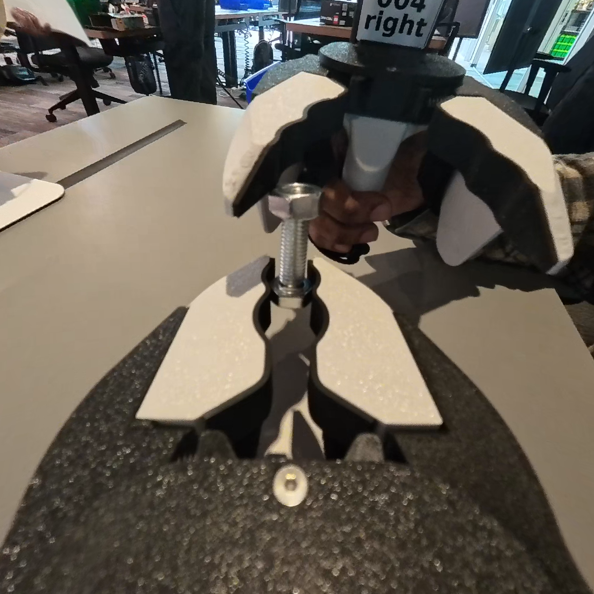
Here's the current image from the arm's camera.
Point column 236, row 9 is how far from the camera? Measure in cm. 326.4 cm
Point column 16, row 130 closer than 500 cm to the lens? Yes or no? yes
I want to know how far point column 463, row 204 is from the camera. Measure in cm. 13.0 cm
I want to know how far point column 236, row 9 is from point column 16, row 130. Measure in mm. 2735 mm
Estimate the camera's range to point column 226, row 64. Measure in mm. 3514 mm
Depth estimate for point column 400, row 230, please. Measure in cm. 26.3 cm
